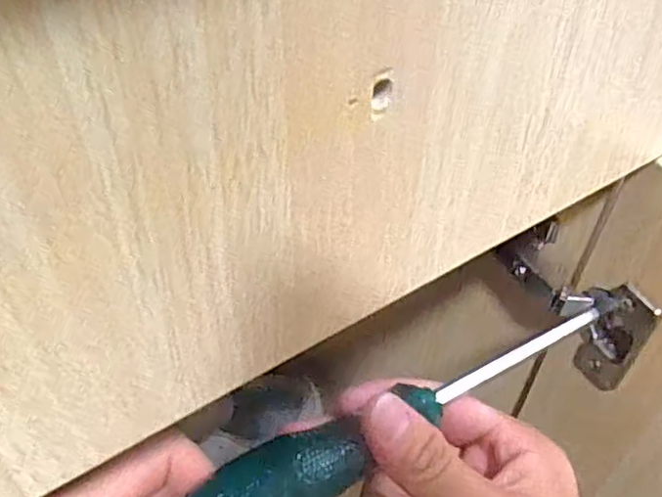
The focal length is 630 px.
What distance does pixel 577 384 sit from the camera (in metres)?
0.335

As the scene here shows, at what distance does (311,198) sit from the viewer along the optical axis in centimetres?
14.0

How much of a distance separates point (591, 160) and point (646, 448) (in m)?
0.163

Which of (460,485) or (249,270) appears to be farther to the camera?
(460,485)

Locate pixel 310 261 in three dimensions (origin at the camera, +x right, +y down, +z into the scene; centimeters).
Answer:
(-0.5, 0.3, 15.5)

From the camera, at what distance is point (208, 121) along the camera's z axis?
4.38 inches

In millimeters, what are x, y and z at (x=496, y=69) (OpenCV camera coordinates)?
(39, -43, 152)

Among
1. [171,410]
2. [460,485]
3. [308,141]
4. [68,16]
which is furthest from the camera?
[460,485]

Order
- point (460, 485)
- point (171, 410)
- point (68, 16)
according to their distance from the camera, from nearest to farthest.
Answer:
point (68, 16)
point (171, 410)
point (460, 485)

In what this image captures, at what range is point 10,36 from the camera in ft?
0.272

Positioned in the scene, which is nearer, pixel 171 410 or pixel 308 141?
pixel 308 141

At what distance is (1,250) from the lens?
101 mm

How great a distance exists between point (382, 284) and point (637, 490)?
220mm

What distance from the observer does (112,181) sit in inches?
4.20

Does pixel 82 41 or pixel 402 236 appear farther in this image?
pixel 402 236

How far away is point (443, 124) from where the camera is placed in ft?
0.501

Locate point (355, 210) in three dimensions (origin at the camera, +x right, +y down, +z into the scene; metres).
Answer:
(0.006, -0.009, 0.153)

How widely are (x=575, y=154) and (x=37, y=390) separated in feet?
0.549

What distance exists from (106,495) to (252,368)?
74 millimetres

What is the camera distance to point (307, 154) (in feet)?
0.430

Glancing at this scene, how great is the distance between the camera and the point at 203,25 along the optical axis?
3.90 inches

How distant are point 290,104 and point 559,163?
0.112 metres

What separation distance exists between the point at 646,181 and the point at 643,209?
1.2cm
